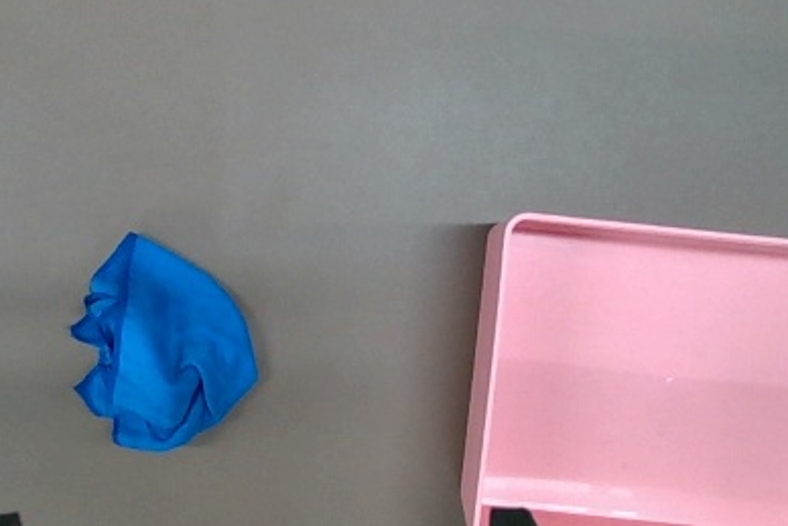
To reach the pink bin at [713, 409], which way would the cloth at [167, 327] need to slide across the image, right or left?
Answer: right
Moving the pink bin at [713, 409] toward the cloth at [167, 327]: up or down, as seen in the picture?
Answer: up
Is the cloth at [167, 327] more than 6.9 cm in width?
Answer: Yes
